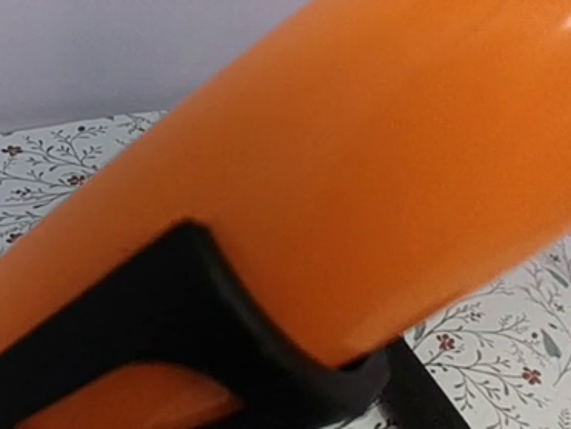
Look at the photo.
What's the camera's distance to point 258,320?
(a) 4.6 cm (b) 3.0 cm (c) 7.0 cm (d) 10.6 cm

(a)

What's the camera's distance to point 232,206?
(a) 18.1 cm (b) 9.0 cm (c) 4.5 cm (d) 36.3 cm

(c)

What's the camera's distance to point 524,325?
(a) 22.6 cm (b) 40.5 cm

(b)

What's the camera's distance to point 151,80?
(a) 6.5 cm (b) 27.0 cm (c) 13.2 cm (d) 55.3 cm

(d)

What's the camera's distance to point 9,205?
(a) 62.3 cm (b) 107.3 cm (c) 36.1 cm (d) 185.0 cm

(c)

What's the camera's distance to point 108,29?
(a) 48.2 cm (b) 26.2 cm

(a)

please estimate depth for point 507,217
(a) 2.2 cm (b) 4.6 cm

(b)

